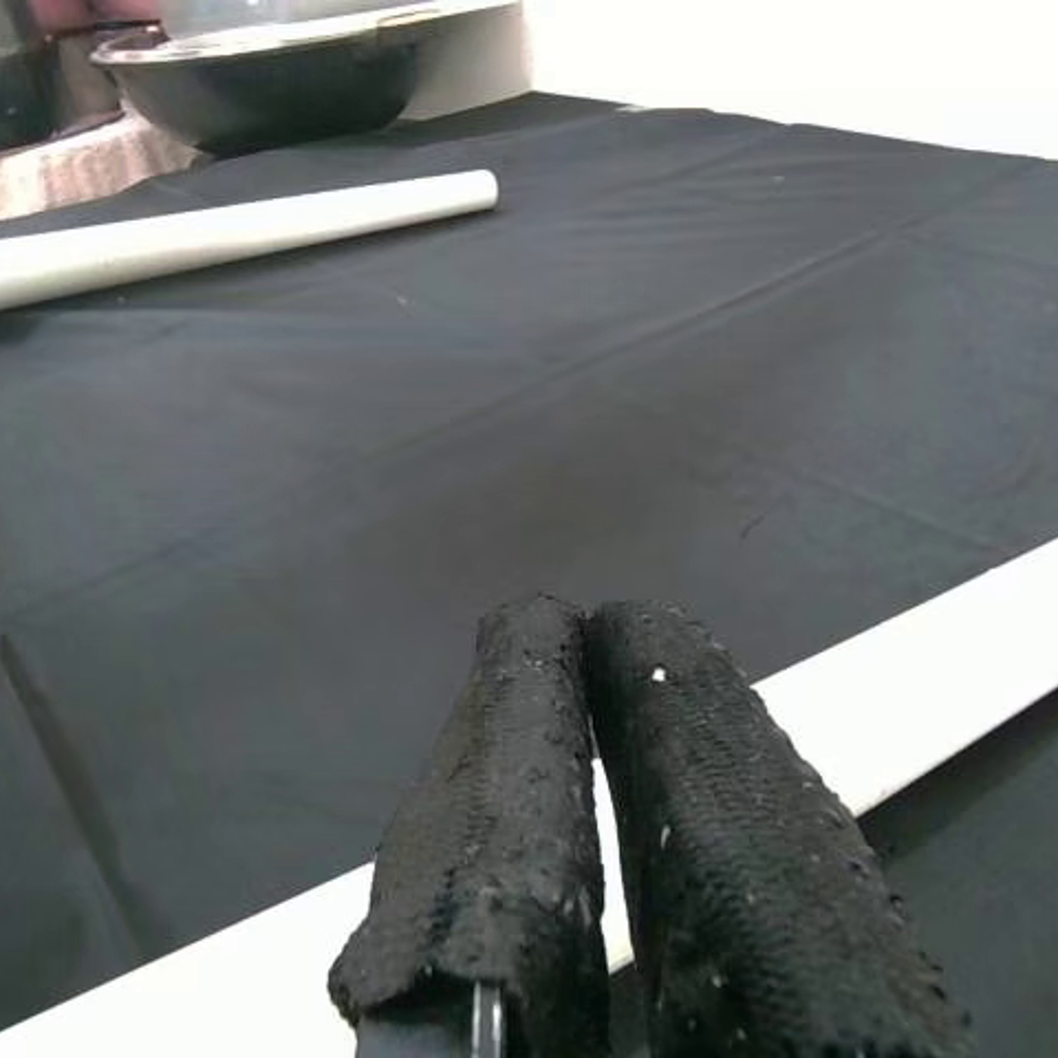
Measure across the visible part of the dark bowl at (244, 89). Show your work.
Actual size ≈ 27.9 cm
Edges: (125, 92), (413, 87)
Apparent size = √((413 - 125)² + (92 - 87)²) = 288 px
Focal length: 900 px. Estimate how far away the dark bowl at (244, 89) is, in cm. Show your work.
Depth = focal length × actual size / apparent size = 900 × 27.9 / 288 = 87.2 cm
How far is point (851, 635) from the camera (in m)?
0.25
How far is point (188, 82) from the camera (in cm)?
83.6
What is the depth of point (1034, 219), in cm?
55.8
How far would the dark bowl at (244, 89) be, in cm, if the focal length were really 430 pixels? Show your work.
Depth = focal length × actual size / apparent size = 430 × 27.9 / 288 = 41.7 cm
